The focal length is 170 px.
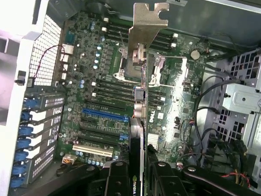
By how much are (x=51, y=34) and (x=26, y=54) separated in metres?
0.091

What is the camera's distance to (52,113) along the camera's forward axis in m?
0.316

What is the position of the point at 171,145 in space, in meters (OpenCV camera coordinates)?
(0.091, 0.106, 0.380)

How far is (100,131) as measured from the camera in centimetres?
37.2

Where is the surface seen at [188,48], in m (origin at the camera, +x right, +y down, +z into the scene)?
(0.126, -0.107, 0.370)

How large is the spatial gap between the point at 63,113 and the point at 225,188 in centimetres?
34.5

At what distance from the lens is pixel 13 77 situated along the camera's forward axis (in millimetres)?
375

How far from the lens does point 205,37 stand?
1.196ft

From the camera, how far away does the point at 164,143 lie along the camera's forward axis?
37.9 cm

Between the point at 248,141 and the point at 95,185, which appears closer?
the point at 95,185

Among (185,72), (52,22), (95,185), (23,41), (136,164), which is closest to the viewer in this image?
(95,185)

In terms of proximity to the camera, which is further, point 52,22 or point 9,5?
point 9,5

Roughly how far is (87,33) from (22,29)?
0.492ft

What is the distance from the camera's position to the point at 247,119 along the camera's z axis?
30.3cm

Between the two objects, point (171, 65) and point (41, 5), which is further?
point (171, 65)

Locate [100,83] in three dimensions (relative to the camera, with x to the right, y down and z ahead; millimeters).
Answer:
(-63, -31, 364)

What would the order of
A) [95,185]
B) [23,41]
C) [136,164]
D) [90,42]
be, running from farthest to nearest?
[90,42] → [23,41] → [136,164] → [95,185]

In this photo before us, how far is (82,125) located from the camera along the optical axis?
37.1 cm

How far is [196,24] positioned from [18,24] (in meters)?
0.379

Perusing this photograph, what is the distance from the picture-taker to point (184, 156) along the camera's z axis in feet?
1.252

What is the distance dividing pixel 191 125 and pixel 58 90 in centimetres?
29.5

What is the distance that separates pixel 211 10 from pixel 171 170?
254 millimetres

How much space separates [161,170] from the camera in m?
0.100
